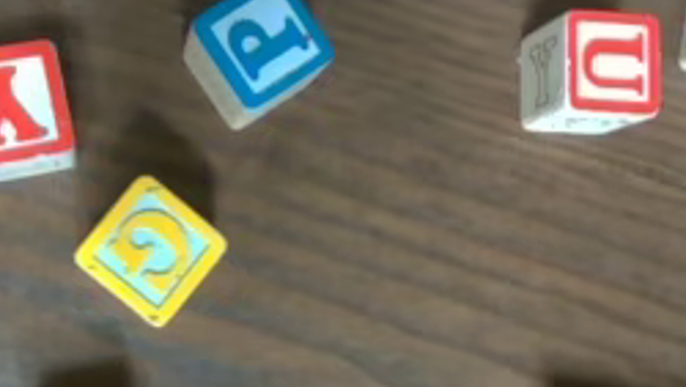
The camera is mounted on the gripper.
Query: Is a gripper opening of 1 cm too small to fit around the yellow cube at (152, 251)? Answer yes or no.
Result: yes
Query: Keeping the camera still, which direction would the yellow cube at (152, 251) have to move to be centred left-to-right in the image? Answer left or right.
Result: right
